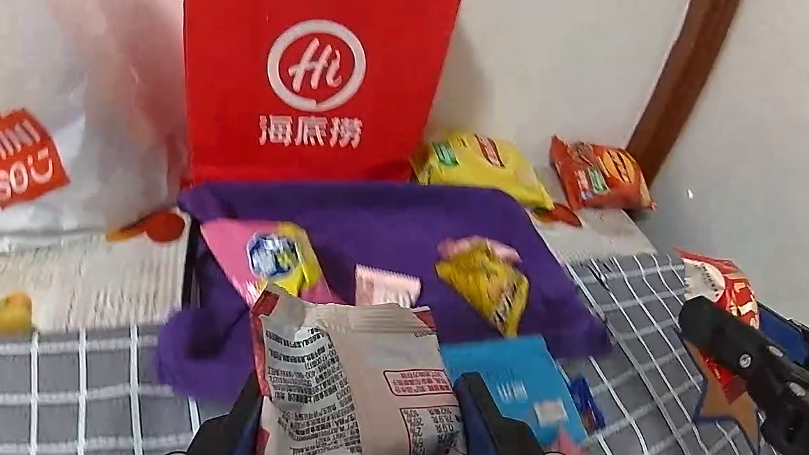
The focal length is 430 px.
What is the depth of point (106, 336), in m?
0.279
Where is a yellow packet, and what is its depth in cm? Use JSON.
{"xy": [483, 283], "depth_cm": 34.8}
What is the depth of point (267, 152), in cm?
38.7
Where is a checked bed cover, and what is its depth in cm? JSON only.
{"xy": [24, 429], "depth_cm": 21.7}
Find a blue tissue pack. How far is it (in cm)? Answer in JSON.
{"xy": [518, 388], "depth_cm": 25.3}
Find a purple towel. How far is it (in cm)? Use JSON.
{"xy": [387, 221], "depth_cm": 43.5}
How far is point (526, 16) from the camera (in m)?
0.433
